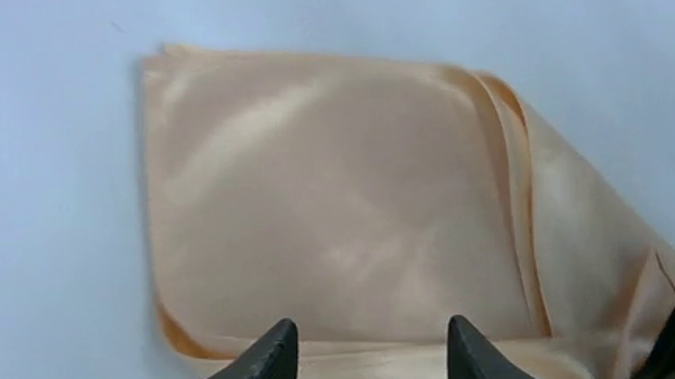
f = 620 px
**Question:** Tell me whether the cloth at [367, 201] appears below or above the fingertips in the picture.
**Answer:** above

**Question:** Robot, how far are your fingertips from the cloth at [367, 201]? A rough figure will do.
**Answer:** 168 millimetres

